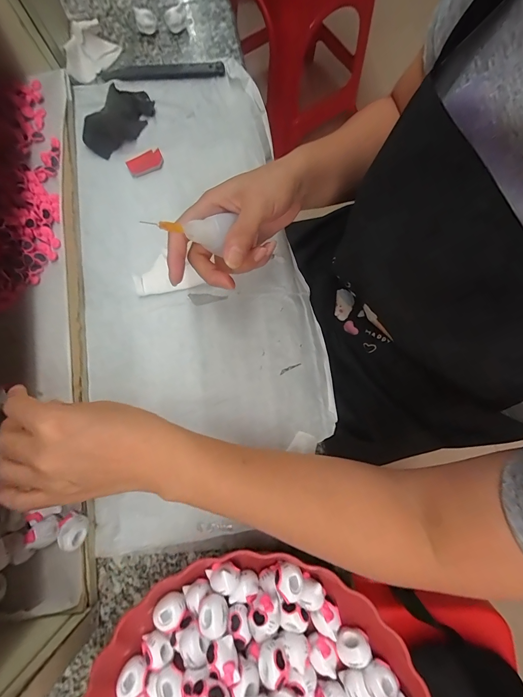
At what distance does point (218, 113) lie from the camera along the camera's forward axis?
358mm

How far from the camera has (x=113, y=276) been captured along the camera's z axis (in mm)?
320

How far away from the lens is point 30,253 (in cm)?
29.8

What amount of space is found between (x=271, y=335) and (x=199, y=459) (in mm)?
142

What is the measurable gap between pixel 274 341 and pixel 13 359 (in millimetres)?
249

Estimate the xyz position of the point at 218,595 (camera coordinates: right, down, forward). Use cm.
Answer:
(-3.4, 19.2, 25.3)

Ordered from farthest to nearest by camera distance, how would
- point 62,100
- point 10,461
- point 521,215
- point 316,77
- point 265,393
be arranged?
point 316,77
point 62,100
point 265,393
point 10,461
point 521,215

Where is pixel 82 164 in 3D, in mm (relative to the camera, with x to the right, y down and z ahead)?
(-199, -205, 341)

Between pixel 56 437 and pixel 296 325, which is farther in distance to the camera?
pixel 296 325

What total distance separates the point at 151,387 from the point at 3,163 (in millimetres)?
283

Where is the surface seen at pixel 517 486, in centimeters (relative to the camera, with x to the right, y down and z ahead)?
(14.1, 7.6, 18.2)

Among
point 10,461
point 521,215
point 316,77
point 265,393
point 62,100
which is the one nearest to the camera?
point 521,215

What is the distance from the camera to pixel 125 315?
0.316 m

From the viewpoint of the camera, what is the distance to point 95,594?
0.273 meters

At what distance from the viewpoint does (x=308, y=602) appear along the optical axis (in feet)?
0.839

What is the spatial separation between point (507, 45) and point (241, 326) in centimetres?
26.0

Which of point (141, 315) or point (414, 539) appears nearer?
point (414, 539)

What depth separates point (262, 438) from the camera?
29.4cm

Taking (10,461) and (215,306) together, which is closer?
(10,461)

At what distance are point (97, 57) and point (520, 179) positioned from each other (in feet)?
1.544

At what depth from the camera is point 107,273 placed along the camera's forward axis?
1.047 feet

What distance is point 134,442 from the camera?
0.672 feet

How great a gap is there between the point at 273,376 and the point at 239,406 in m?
0.042
